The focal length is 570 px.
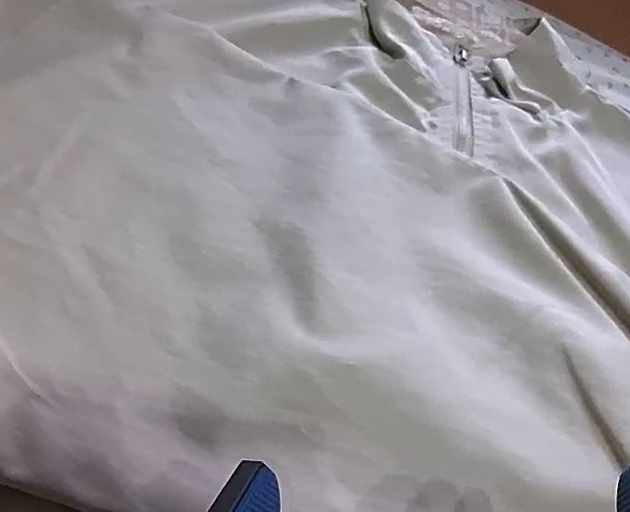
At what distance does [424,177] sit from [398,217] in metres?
0.04

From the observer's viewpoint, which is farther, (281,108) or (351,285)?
(281,108)

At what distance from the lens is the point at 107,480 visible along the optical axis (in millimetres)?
150

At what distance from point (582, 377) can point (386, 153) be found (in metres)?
0.14

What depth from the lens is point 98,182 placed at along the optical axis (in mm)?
224

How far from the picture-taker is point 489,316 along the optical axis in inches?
8.99

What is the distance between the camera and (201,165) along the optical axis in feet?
0.80

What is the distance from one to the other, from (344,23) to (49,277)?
0.25 metres

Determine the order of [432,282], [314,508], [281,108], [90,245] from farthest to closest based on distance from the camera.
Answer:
[281,108]
[432,282]
[90,245]
[314,508]

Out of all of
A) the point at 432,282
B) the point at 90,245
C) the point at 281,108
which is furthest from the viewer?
the point at 281,108

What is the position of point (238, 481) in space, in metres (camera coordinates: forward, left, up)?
(0.105, 0.016, -0.043)

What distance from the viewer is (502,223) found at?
0.27m

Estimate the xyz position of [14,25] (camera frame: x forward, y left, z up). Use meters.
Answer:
(0.278, 0.180, 0.133)

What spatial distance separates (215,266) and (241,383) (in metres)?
0.05

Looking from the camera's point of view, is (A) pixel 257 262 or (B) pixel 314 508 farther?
(A) pixel 257 262

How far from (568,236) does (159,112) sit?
208mm

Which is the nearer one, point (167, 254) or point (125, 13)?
point (167, 254)

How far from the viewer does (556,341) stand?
0.710ft

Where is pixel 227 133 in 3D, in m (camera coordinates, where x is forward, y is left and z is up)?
(0.263, 0.043, 0.057)

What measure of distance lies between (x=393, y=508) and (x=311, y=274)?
0.306 feet

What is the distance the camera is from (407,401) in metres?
0.19

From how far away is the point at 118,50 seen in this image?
11.14 inches

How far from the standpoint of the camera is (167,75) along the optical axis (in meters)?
0.28
